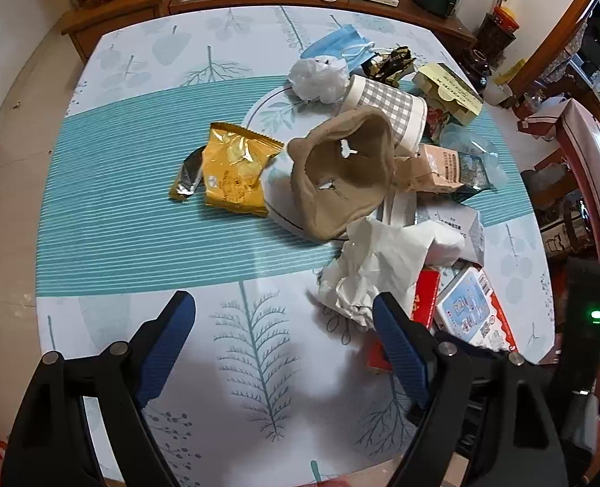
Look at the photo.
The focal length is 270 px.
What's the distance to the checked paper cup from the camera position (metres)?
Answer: 0.235 m
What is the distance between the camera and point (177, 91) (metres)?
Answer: 0.250 m
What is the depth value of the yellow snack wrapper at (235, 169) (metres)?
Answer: 0.216 m
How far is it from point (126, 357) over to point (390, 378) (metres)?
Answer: 0.219 m
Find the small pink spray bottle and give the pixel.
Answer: can't see any small pink spray bottle
